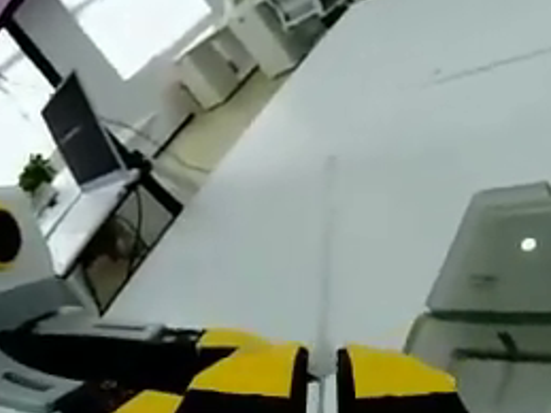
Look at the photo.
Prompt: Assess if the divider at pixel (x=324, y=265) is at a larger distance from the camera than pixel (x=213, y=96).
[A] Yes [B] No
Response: B

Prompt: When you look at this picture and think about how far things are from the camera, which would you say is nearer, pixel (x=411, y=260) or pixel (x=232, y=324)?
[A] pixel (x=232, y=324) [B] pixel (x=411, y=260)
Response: B

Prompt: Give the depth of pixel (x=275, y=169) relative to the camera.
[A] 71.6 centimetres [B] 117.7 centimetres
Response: A

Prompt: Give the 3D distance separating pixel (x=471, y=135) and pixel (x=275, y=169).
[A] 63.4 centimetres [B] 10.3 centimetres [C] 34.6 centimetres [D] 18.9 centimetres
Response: C

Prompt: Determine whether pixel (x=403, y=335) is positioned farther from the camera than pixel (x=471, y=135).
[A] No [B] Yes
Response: A

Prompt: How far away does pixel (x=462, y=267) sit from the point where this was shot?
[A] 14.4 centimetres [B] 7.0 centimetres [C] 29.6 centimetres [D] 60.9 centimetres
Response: C

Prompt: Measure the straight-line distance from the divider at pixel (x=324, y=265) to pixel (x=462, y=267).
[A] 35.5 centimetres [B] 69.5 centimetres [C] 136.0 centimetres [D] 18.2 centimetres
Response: D

